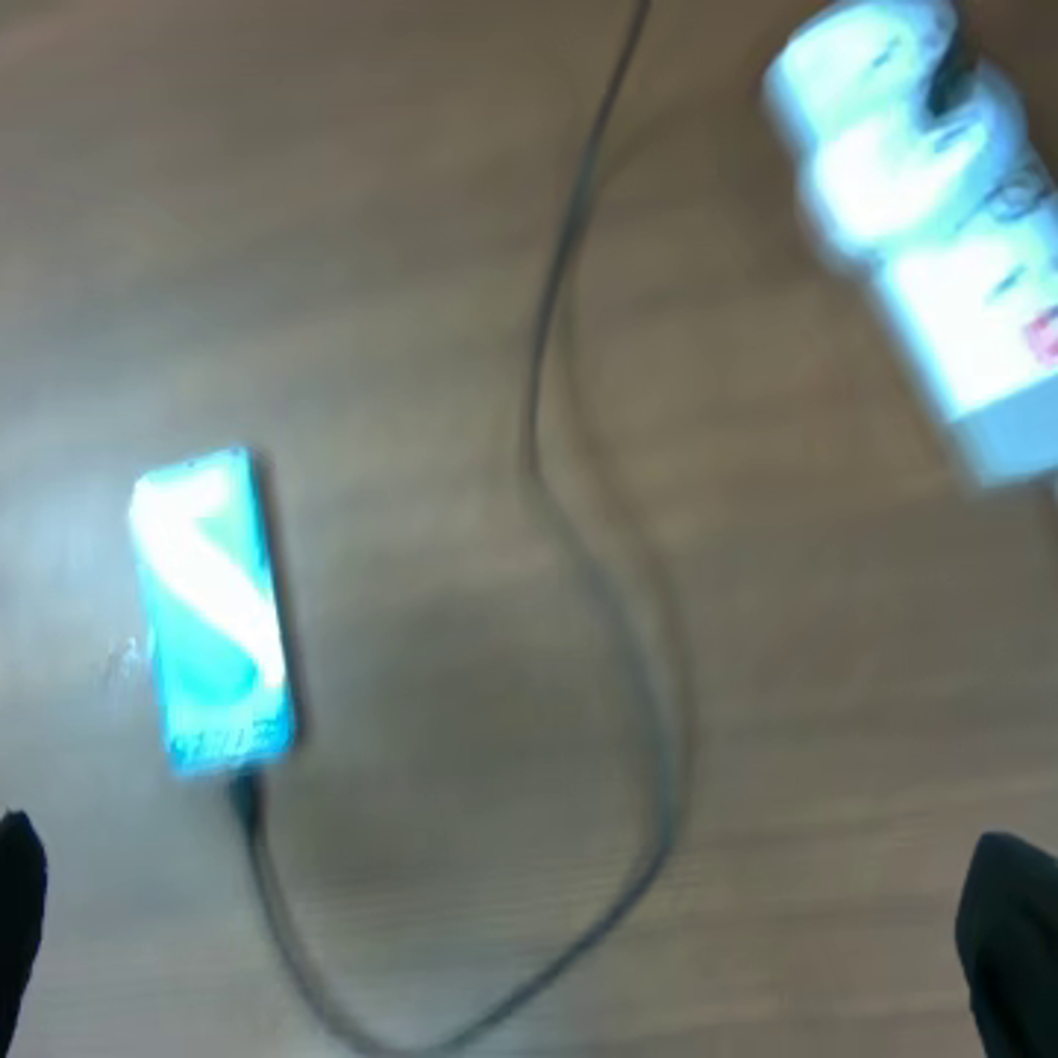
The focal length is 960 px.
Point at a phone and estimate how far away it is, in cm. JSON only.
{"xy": [195, 515], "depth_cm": 47.4}
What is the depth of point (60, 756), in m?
0.49
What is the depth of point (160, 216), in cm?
51.1
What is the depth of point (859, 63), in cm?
39.3
